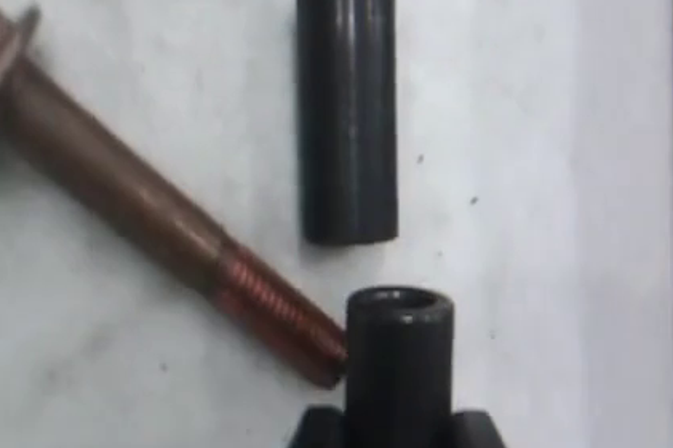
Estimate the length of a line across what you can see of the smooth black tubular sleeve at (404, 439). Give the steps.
Physical size: about 1.5 cm
Edges: (345, 438), (449, 441)
Apparent size = sqrt((449 - 345)^2 + (441 - 438)^2) = 104 px
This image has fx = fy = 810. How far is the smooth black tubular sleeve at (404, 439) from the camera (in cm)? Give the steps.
Depth = focal length * physical size / apparent size = 810 * 1.5 / 104 = 11.7 cm
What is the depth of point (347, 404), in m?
0.115
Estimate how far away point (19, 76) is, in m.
0.130
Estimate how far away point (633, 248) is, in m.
0.197
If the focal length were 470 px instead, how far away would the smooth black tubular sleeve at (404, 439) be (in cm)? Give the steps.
Depth = focal length * physical size / apparent size = 470 * 1.5 / 104 = 6.8 cm
